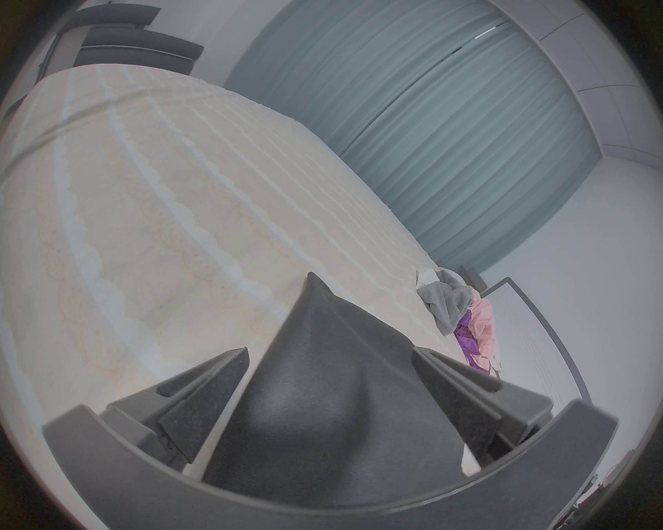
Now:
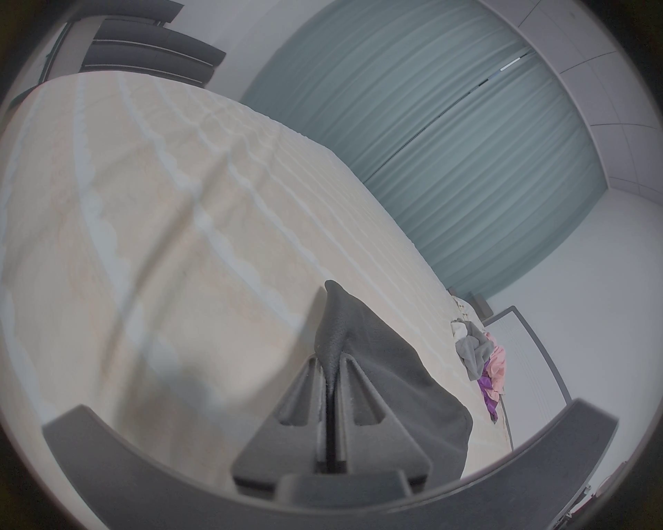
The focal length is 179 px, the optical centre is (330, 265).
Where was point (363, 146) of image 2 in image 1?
[338, 119]
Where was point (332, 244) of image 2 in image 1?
[215, 135]
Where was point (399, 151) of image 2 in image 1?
[375, 121]
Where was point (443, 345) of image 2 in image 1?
[386, 270]
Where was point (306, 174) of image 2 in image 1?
[231, 111]
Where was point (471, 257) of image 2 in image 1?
[460, 227]
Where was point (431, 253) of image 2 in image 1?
[416, 224]
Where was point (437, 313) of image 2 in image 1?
[392, 250]
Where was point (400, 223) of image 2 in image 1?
[380, 193]
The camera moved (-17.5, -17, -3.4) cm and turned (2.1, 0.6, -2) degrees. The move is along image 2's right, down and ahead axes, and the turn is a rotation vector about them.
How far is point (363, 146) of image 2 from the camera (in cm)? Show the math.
Match in image 1: (338, 119)
Lens distortion: too large to triangulate
Depth by eye ~ 130.7 cm
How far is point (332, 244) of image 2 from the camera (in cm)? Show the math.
Match in image 1: (215, 135)
Lens distortion: too large to triangulate
Depth by eye ~ 24.8 cm
